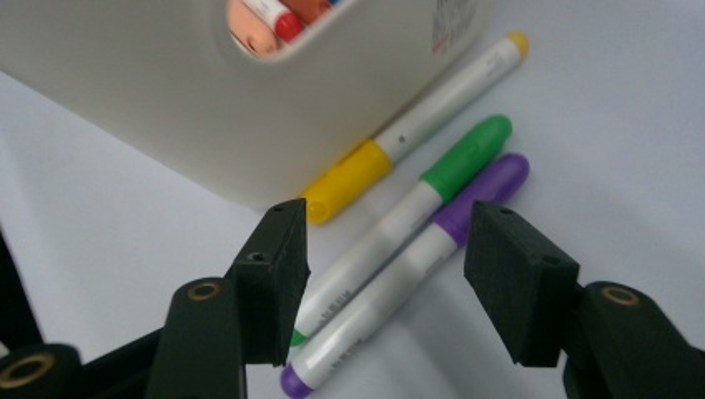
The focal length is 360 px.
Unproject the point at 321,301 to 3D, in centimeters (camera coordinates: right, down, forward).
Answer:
(-1.3, 4.2, 14.8)

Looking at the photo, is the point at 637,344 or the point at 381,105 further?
the point at 381,105

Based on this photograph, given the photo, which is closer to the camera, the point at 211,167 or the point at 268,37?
the point at 211,167

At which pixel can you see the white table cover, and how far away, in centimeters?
(624, 107), 16.4 centimeters

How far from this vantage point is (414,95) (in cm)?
17.1

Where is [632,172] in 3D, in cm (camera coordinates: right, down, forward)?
(12.0, -1.2, 15.4)

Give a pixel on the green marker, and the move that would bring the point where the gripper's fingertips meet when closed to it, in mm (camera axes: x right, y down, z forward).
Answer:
[416,206], offset (18, -3, 41)

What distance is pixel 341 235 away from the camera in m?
0.170

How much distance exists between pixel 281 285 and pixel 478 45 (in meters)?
0.170

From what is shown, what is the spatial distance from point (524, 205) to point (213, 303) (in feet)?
0.456

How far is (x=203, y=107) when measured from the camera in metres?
0.095

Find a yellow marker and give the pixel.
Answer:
(416,125)

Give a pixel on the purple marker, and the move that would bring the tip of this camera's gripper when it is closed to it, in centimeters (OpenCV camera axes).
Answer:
(416, 256), offset (1.7, 1.6, 3.3)

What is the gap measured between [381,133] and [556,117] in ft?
0.270

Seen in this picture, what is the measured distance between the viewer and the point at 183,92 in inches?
3.45

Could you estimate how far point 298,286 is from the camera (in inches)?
3.61

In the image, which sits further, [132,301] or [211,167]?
[132,301]

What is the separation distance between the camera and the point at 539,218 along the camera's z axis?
0.155 meters

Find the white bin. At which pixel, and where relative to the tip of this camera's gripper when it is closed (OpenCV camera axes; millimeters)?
(125,92), offset (-60, -31, -32)

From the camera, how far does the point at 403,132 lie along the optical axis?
0.165m

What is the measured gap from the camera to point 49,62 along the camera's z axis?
6.9 centimetres

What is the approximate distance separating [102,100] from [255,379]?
0.127 metres
